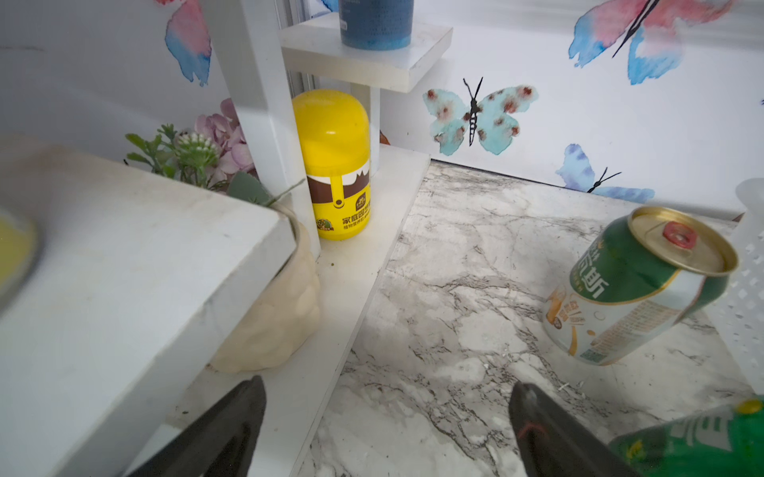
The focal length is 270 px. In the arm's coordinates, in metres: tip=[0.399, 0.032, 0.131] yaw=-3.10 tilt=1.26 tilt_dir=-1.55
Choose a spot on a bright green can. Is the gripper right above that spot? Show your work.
Bright green can: pixel (656, 454)
Spot straight below the gripper: (378, 458)
Gap right in the image ≈ 0.147 m
Gap up in the image ≈ -0.006 m
Image right, in the arm's axes = (cos(yaw), sin(yaw)) = (cos(-3.10), sin(-3.10)) = (-0.999, -0.042)
Image up, in the arm's axes = (-sin(yaw), cos(yaw)) = (0.042, -0.999)
Move = gap right × image right + gap up × image up = 0.147 × (-0.999, -0.042) + (-0.006) × (0.042, -0.999) = (-0.147, 0.000) m
Target = tip + move = (0.399, 0.032) + (-0.147, 0.000) = (0.252, 0.032) m
Distance to move = √((-0.147)² + 0.000²) = 0.147 m
Lined up (within 0.02 m)? 0.147 ≥ 0.02, so no
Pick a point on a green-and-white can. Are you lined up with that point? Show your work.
Green-and-white can: pixel (656, 267)
Spot straight below the gripper: (378, 458)
Gap right in the image ≈ 0.155 m
Gap up in the image ≈ 0.066 m
Image right, in the arm's axes = (cos(yaw), sin(yaw)) = (cos(-3.10), sin(-3.10)) = (-0.999, -0.042)
Image up, in the arm's axes = (-sin(yaw), cos(yaw)) = (0.042, -0.999)
Move = gap right × image right + gap up × image up = 0.155 × (-0.999, -0.042) + 0.066 × (0.042, -0.999) = (-0.152, -0.072) m
Target = tip + move = (0.399, 0.032) + (-0.152, -0.072) = (0.247, -0.040) m
Distance to move = √((-0.152)² + (-0.072)²) = 0.168 m
Lined up (within 0.02 m)? 0.168 ≥ 0.02, so no
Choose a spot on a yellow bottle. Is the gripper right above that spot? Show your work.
Yellow bottle: pixel (330, 115)
Spot straight below the gripper: (378, 458)
Gap right in the image ≈ -0.043 m
Gap up in the image ≈ 0.184 m
Image right, in the arm's axes = (cos(yaw), sin(yaw)) = (cos(-3.10), sin(-3.10)) = (-0.999, -0.042)
Image up, in the arm's axes = (-sin(yaw), cos(yaw)) = (0.042, -0.999)
Move = gap right × image right + gap up × image up = -0.043 × (-0.999, -0.042) + 0.184 × (0.042, -0.999) = (0.051, -0.182) m
Target = tip + move = (0.399, 0.032) + (0.051, -0.182) = (0.450, -0.150) m
Distance to move = √(0.051² + (-0.182)²) = 0.189 m
Lined up (within 0.02 m)? 0.189 ≥ 0.02, so no
